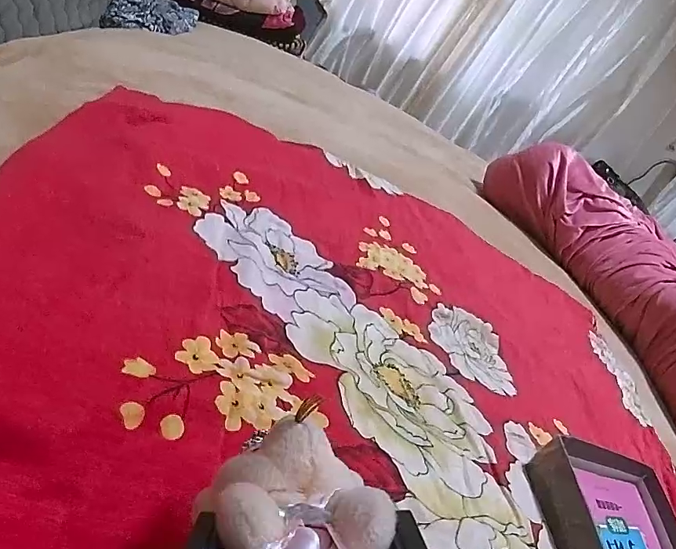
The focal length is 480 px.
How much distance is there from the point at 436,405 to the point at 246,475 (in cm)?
25.1

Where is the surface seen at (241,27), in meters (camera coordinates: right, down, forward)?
(-0.327, -0.936, 1.592)

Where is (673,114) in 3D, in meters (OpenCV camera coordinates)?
(2.455, -1.378, 2.839)

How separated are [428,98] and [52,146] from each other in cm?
270.9

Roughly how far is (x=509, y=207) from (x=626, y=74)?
2.521 metres

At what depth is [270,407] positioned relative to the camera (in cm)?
25.3

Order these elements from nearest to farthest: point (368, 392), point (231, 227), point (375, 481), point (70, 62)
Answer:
point (375, 481) → point (368, 392) → point (231, 227) → point (70, 62)

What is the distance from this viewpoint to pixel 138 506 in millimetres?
168

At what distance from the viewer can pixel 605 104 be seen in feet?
9.314

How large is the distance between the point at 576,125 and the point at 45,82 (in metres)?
3.251

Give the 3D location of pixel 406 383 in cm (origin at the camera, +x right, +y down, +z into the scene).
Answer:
(5.3, 8.1, 35.8)

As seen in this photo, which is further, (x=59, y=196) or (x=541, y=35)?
(x=541, y=35)

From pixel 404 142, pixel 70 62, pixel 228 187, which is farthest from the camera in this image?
pixel 404 142

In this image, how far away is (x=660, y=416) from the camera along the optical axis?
754 millimetres

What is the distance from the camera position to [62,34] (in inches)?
28.44

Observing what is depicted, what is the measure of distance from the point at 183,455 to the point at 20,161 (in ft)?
0.916

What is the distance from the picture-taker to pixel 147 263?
0.299 metres

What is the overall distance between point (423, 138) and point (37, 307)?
1344mm

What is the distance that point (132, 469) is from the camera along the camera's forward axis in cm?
18.0

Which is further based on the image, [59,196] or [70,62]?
[70,62]

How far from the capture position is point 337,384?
302mm

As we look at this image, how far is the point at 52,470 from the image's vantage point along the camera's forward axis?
159 mm
